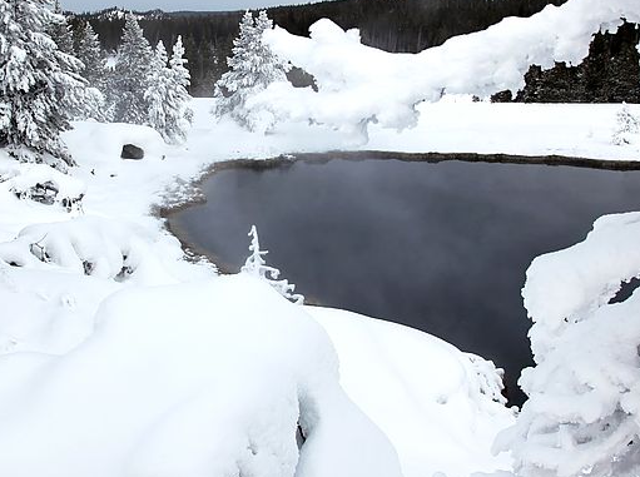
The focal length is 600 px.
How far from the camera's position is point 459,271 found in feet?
79.9

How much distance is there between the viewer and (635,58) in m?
59.0

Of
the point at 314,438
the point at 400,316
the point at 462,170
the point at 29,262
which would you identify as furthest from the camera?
the point at 462,170

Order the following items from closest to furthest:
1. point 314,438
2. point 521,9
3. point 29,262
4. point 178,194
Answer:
point 314,438
point 29,262
point 178,194
point 521,9

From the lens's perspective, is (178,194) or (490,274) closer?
(490,274)

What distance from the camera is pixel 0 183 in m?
22.0

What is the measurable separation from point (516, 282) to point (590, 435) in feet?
68.1

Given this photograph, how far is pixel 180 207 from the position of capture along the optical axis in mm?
30025

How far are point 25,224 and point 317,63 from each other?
18835mm

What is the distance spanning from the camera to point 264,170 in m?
40.9

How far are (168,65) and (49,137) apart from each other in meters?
21.4

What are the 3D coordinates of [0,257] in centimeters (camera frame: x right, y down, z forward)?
(-681, 39, 1214)

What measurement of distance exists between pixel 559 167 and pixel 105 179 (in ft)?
93.3

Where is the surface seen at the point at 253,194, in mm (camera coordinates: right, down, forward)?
(-3953, -2588, 34786)

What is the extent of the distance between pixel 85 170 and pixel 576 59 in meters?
32.4

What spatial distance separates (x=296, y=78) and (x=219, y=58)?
24475 millimetres

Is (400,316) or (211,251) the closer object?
(400,316)

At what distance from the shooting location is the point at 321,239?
91.8 ft

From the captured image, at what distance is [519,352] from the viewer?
60.1 ft

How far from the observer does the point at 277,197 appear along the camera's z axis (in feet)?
114

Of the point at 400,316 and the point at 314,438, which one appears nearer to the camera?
the point at 314,438

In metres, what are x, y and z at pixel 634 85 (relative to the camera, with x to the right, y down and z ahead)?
(27.67, -13.65, 56.43)

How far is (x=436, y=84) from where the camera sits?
2851 millimetres
